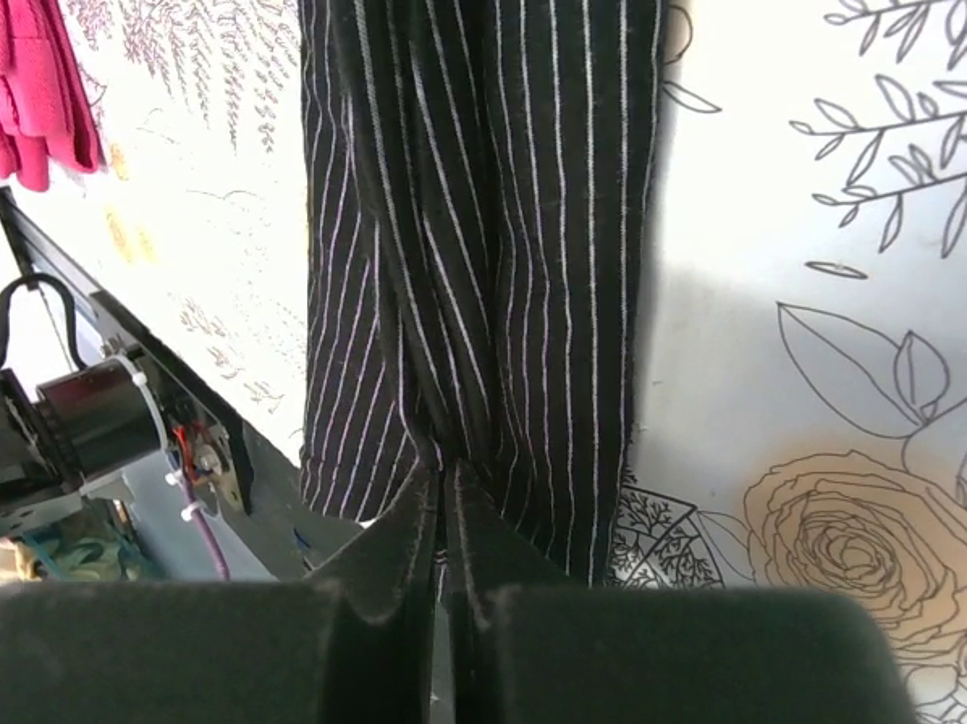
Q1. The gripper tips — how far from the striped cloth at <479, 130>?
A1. It's 3.0 inches.

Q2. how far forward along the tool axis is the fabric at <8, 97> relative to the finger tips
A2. Something like 8.5 inches.

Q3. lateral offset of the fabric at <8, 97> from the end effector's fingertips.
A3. I'd say 8.2 inches left.

